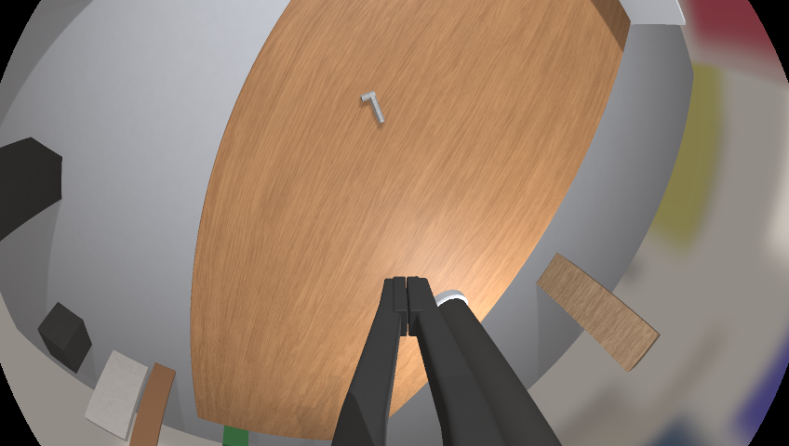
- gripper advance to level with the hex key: 9 in
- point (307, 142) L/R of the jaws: Left
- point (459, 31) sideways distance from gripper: 4 in right
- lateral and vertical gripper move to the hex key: 1 in left / 5 in up
